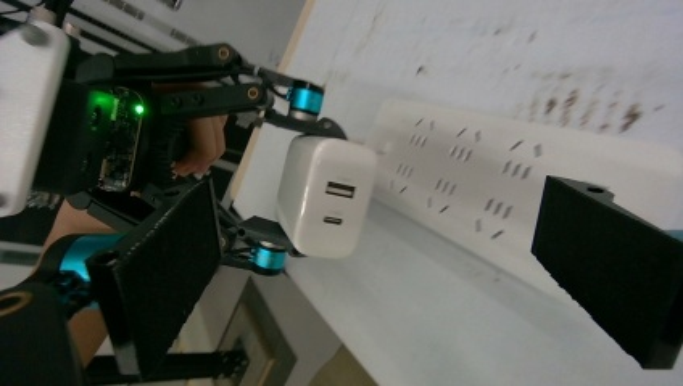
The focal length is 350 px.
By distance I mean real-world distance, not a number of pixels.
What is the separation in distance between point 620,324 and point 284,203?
0.407ft

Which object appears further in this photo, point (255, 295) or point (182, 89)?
point (255, 295)

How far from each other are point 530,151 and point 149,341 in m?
0.207

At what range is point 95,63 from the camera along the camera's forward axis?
15.2cm

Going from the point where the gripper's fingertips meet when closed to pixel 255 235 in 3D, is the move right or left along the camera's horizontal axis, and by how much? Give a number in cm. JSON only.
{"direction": "left", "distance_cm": 4.9}

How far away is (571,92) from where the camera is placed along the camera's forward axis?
0.222 m

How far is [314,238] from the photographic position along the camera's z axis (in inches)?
5.38

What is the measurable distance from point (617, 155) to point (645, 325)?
13.6cm

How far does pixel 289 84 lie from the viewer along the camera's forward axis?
163mm

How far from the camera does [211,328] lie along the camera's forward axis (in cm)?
198.1

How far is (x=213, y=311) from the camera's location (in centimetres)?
204.0

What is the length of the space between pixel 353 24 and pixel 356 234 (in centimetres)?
38.6

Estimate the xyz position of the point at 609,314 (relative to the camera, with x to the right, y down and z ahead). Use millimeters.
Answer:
(58, 26, 75)

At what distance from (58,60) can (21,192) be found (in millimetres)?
42

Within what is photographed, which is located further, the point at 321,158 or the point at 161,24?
the point at 161,24

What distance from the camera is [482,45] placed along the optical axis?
11.26 inches

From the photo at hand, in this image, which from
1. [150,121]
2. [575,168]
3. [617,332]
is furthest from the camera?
[575,168]

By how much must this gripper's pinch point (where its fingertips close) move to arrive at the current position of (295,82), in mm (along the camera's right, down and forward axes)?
(-30, -57, 48)

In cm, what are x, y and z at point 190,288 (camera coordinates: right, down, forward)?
(-3.6, 2.3, 8.4)

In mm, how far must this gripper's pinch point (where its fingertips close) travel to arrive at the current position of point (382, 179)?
182

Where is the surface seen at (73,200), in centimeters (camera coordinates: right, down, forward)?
(-12.2, 0.4, 15.9)

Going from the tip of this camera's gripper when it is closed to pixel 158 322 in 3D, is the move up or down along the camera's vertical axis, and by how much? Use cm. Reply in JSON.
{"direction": "down", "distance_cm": 2.0}

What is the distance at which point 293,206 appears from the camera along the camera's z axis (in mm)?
143

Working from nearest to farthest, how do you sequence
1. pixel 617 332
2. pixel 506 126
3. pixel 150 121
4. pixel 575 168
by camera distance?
pixel 617 332 → pixel 150 121 → pixel 575 168 → pixel 506 126

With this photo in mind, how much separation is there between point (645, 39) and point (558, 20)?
0.058 m

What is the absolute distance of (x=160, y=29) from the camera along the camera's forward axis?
1604 mm
